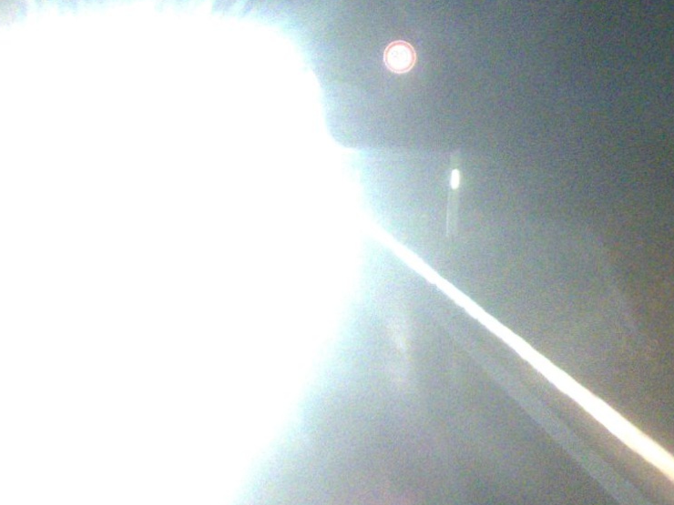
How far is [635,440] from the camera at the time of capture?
566 inches

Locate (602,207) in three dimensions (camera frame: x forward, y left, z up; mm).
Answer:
(23531, -1996, 332)

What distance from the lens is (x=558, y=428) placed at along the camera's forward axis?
611 inches

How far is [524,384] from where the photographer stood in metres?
17.9

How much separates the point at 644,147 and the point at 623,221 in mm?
739

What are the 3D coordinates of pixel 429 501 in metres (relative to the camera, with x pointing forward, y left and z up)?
(57.84, -1.70, -4.57)

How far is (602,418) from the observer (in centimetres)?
1602

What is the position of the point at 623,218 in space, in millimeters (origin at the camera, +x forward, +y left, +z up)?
(22832, -2091, 245)

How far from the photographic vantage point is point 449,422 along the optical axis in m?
57.8

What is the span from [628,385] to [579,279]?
650 cm

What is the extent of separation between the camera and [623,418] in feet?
51.6

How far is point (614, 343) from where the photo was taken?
19131mm

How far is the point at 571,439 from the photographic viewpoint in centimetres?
1487

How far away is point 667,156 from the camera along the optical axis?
22.8 metres
